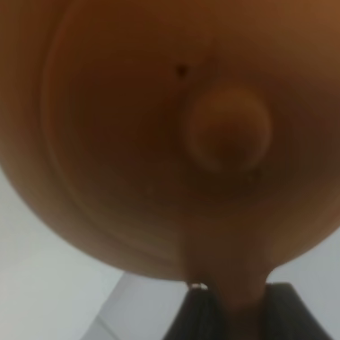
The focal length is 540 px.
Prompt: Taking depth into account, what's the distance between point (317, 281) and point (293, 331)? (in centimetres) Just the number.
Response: 45.0

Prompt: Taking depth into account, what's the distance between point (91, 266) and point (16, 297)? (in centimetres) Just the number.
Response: 10.2

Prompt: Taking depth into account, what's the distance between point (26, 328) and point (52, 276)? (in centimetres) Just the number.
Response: 8.2

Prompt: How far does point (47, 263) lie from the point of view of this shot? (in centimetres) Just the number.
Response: 43.7

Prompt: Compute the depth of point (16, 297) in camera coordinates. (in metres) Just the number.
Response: 0.442

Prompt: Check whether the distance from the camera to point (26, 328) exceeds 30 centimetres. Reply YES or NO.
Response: YES

